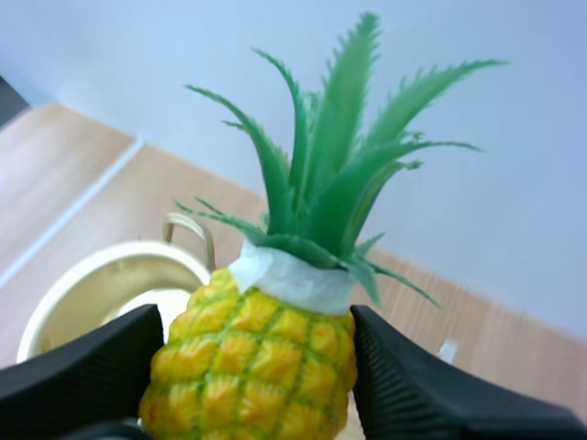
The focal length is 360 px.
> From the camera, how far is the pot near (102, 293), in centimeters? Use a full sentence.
From the lens, the pot near (102, 293) is about 30.6 cm away.
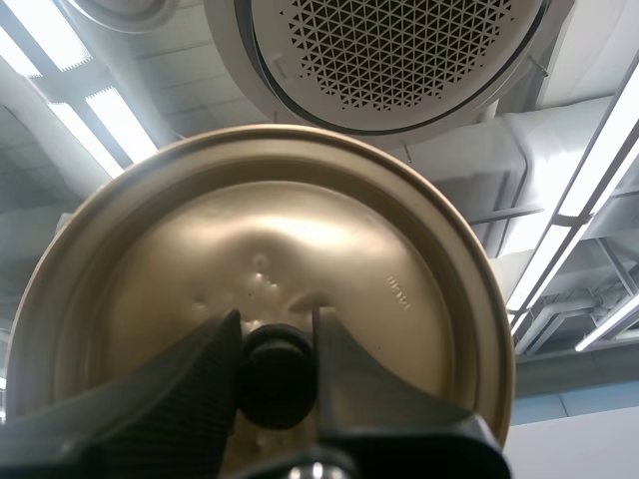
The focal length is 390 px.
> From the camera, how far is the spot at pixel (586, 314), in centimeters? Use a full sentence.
From the lens, the spot at pixel (586, 314) is about 370.4 cm away.
